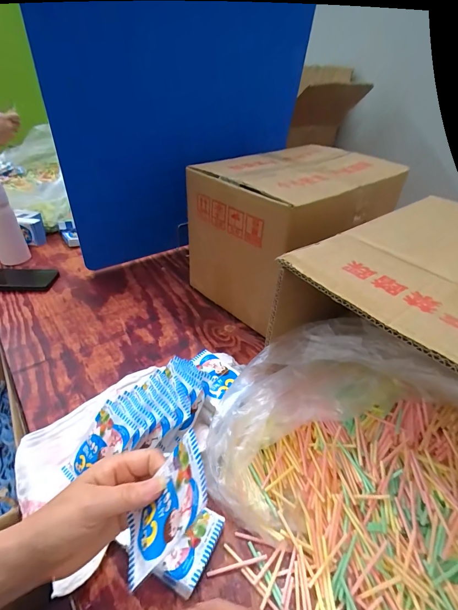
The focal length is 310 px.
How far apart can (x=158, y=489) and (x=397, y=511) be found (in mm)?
260

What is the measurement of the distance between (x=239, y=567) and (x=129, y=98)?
0.49 metres

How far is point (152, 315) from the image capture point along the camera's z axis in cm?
64.8

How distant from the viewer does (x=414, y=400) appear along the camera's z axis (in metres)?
0.42

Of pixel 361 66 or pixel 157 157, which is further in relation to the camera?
pixel 361 66

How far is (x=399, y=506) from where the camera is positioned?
0.34 meters

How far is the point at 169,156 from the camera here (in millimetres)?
539

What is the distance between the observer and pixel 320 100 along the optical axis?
0.95 metres

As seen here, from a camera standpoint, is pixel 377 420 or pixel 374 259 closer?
pixel 374 259

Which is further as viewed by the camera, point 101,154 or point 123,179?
point 123,179

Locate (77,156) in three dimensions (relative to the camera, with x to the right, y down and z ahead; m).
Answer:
(-0.274, -0.269, 0.567)

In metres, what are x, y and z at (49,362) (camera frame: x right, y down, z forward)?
(-0.306, 0.099, 0.533)

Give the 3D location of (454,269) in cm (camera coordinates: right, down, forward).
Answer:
(25.2, -4.0, 34.9)

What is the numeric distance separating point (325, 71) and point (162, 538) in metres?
1.46

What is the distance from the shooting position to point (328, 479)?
0.37 m

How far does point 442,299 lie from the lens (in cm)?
29.8

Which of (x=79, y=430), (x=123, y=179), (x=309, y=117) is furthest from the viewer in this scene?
(x=309, y=117)

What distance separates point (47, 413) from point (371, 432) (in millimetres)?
452

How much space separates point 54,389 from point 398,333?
1.617 feet

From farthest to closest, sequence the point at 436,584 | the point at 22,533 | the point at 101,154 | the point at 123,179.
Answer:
the point at 123,179 > the point at 101,154 > the point at 436,584 > the point at 22,533

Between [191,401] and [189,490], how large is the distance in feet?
0.59

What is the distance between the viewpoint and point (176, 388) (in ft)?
1.39

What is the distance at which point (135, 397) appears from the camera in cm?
42.0
